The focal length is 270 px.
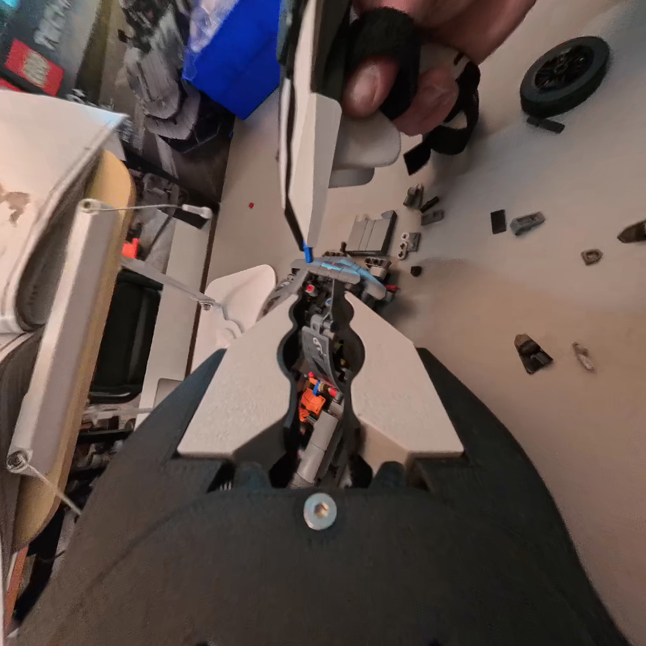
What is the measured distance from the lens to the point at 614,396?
0.141 meters

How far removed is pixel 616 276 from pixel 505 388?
8.5cm

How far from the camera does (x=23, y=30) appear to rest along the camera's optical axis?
0.294 meters

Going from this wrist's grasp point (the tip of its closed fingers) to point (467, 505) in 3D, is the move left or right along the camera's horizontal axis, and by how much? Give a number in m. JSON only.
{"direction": "right", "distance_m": 0.028}

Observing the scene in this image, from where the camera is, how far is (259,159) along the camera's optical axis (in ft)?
1.374

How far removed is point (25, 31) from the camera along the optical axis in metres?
0.295

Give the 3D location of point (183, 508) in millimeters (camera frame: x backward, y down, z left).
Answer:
(-50, 34, 26)

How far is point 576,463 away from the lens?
14.5 cm

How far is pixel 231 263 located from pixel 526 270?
0.361 meters

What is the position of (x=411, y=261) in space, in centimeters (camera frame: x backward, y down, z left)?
(-22.8, -5.2, -7.4)

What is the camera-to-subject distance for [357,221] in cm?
26.5

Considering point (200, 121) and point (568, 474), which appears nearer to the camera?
point (568, 474)

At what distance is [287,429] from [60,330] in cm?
22.2

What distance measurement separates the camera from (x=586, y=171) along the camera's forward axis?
6.59 inches

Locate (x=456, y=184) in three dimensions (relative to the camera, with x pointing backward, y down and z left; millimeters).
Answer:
(-218, -111, -107)

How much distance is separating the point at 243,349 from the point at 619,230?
0.698ft

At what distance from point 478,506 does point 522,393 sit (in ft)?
0.473

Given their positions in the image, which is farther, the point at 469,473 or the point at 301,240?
the point at 301,240

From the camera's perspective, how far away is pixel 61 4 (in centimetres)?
31.9

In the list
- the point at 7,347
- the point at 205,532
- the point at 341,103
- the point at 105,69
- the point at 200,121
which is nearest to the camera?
the point at 205,532

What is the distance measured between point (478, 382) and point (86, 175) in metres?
0.357

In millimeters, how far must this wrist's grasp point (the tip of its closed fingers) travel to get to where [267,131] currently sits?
400

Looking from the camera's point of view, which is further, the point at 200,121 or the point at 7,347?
the point at 200,121

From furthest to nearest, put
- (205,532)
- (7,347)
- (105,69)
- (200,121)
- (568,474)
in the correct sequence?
(200,121) → (105,69) → (7,347) → (568,474) → (205,532)

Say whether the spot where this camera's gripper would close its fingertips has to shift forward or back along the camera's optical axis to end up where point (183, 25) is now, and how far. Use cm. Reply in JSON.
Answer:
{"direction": "forward", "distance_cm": 28.6}

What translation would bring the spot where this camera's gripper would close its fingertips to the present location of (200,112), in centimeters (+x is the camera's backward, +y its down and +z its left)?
(-30.0, -33.5, 20.5)

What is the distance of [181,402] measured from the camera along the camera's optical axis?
75 mm
